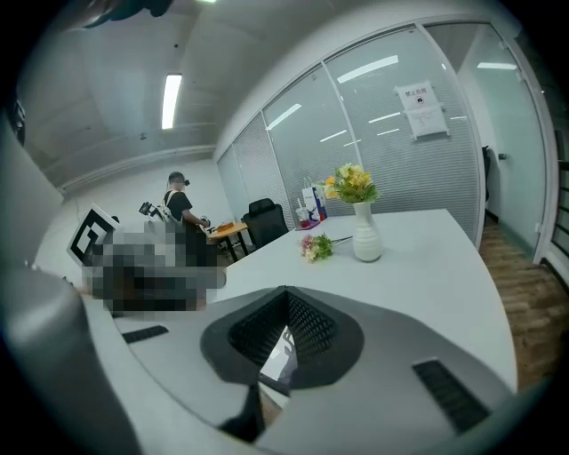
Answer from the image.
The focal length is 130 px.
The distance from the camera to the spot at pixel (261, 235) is 5.4 ft.
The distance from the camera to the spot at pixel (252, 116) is 5.7 ft.
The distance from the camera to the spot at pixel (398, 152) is 2.7 ft.
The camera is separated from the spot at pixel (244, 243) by 8.6 ft.
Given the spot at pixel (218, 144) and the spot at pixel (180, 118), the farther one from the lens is the spot at pixel (218, 144).
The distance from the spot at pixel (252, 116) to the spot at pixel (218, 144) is 5.2 ft.
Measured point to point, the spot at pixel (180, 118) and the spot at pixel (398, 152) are 11.5 ft apart.
